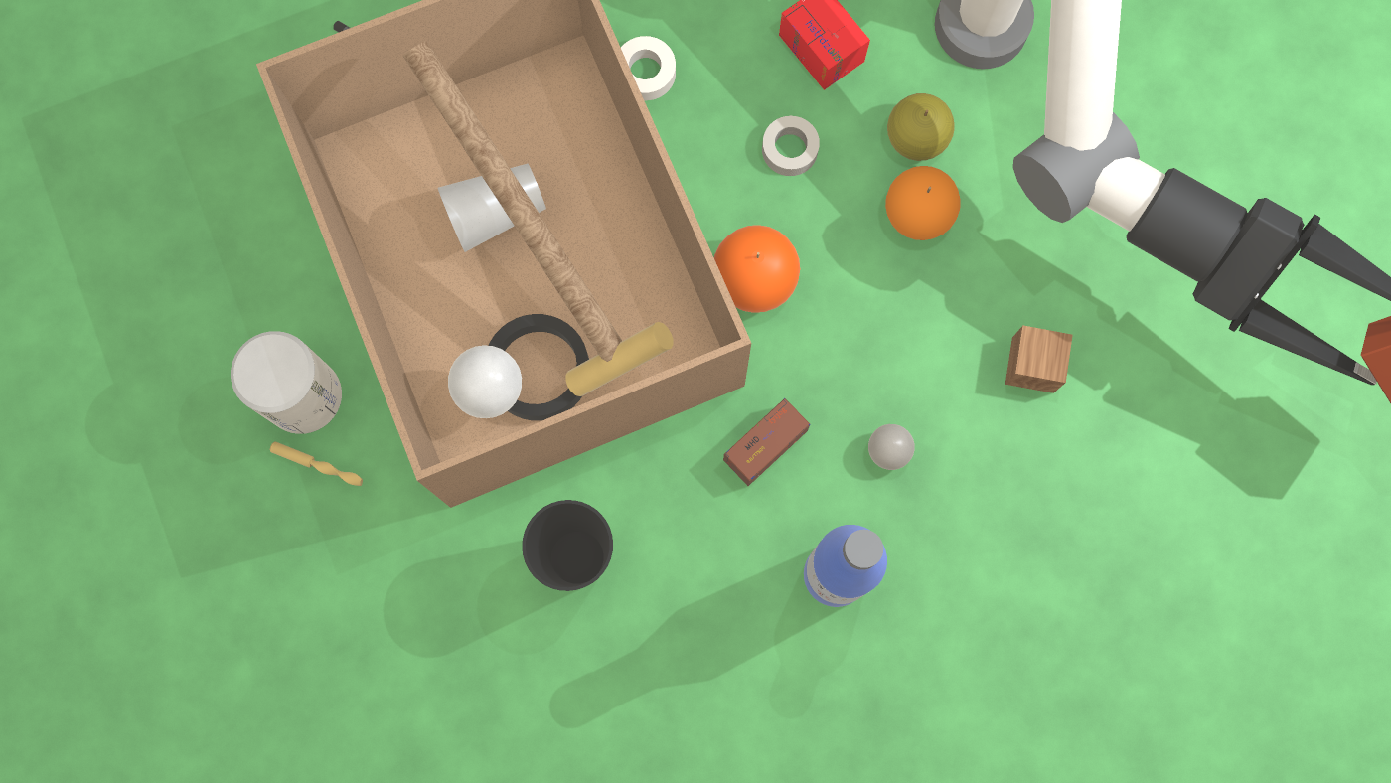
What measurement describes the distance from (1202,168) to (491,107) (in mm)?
706

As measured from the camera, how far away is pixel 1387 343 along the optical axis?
46.87 inches

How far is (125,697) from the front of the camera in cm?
133.0

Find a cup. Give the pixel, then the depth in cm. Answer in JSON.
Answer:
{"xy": [482, 207], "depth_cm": 136.2}

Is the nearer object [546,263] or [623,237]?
[546,263]

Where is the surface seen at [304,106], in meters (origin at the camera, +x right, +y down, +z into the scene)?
(-0.367, -0.268, 1.370)

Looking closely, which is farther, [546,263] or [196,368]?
[196,368]

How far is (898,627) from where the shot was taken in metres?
1.343

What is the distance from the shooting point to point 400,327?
4.592ft

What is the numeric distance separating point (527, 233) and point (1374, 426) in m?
0.818

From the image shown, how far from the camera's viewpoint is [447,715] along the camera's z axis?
1326 mm

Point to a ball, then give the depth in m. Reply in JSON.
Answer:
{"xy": [891, 446], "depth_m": 1.336}

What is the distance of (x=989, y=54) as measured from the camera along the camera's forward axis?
142.7 cm

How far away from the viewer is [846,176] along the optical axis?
4.709ft

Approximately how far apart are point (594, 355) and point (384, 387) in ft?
0.798

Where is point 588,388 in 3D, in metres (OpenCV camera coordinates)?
(-0.098, -0.003, 1.336)

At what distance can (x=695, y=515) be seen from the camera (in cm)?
136.5

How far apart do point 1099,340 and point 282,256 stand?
0.794 m
